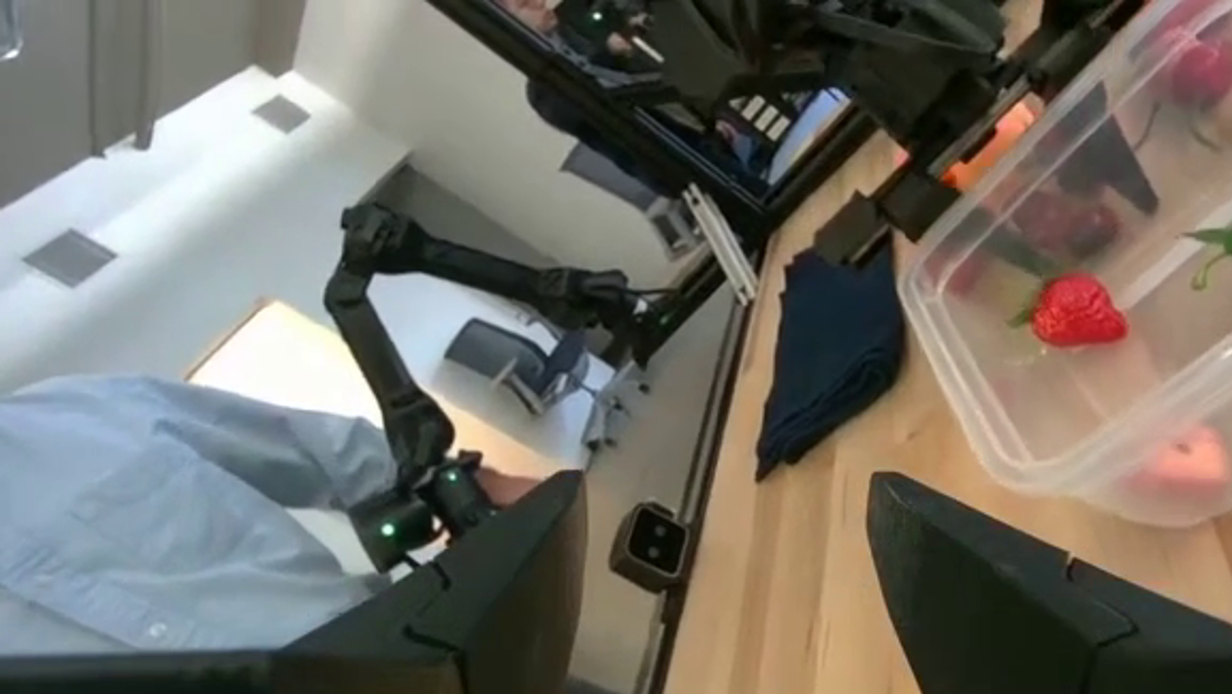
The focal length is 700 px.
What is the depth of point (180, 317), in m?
3.68
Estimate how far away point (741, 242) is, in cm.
81.8
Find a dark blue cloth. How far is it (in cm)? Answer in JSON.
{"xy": [842, 323], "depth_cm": 48.3}
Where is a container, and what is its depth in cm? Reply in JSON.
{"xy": [1156, 426], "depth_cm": 17.5}
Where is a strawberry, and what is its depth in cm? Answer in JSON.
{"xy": [1075, 319], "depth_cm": 27.7}
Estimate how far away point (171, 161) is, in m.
4.01
